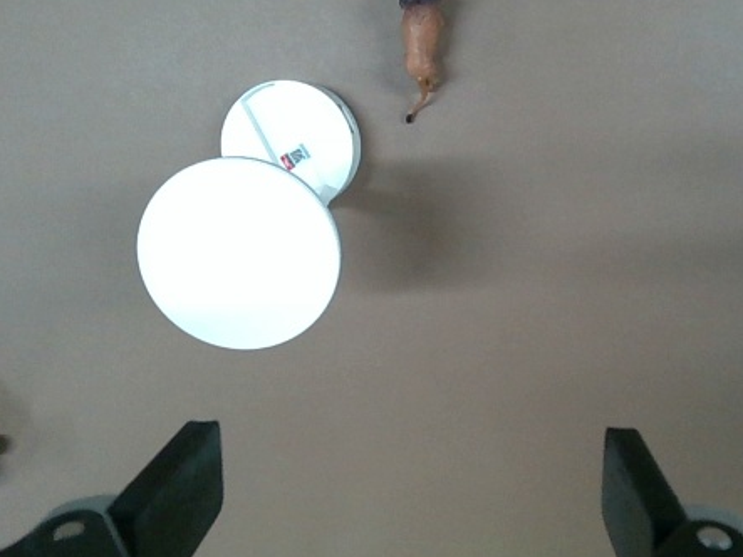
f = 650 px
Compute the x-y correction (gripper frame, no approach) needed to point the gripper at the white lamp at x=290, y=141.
0.134 m to the left, 0.095 m up
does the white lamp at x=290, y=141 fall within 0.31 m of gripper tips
No
